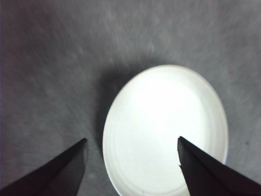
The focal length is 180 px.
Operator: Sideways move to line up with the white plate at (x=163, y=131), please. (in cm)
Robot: Right by 4.5 centimeters.
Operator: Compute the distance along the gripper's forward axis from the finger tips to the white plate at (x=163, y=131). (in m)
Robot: 0.145 meters.
